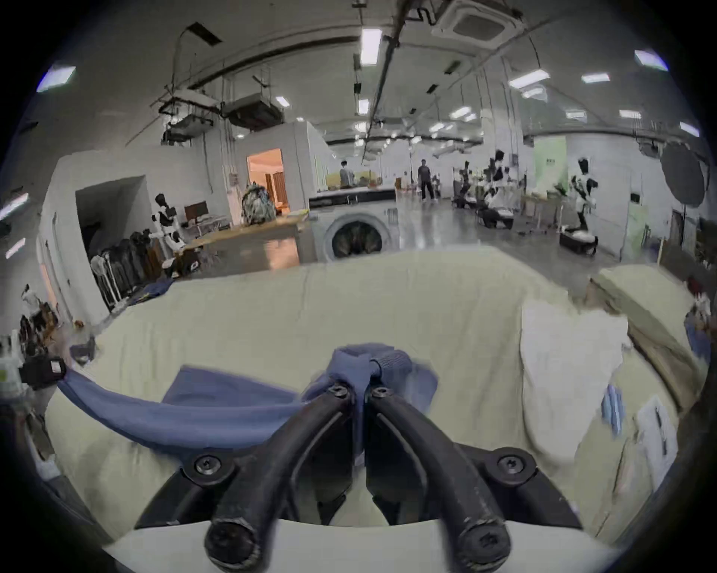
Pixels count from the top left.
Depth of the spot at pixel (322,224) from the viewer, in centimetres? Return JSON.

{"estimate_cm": 134.8}

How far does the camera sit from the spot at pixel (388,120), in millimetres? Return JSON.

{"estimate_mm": 5891}

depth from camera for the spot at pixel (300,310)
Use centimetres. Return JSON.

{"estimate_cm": 57.9}

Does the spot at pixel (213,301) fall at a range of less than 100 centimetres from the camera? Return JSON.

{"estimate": true}

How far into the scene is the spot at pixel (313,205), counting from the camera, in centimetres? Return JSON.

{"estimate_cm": 129.6}

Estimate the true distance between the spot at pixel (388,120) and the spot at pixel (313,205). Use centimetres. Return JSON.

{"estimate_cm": 713.5}

